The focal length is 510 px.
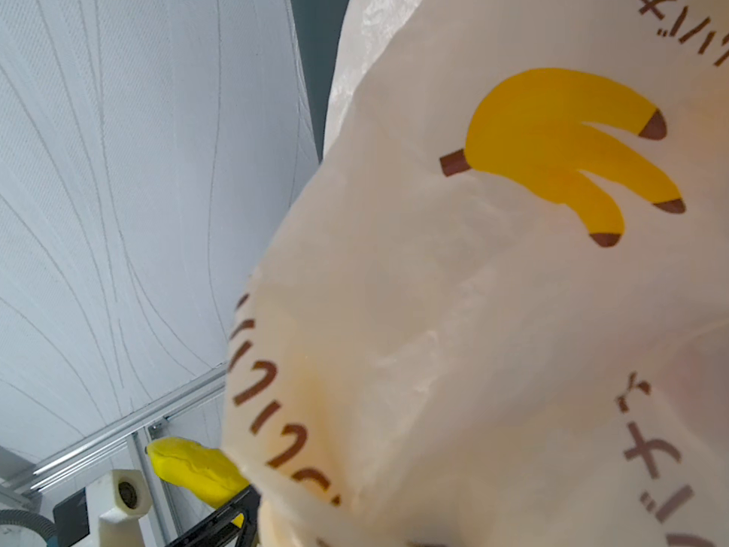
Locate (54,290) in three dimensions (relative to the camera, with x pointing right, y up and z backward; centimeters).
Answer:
(-37.3, -1.8, -66.4)

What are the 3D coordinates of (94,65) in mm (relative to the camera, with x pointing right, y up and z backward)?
(-259, 190, -519)

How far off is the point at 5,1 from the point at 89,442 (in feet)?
2.08

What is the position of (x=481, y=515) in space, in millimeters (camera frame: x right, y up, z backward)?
(24, -45, -100)

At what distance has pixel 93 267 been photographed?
672 mm

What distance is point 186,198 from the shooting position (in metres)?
0.68

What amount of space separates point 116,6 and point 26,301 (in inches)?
13.87

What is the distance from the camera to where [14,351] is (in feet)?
2.27

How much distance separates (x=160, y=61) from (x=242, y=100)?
104mm

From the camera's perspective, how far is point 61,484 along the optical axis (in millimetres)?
852

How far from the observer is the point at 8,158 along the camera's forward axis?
534 millimetres

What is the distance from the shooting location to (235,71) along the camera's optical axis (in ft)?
1.97

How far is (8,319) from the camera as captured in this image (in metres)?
0.66

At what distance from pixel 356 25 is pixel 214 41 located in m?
0.45

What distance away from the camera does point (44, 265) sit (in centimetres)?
63.3

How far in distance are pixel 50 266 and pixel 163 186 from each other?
0.15 metres

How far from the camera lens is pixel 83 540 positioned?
0.33 metres
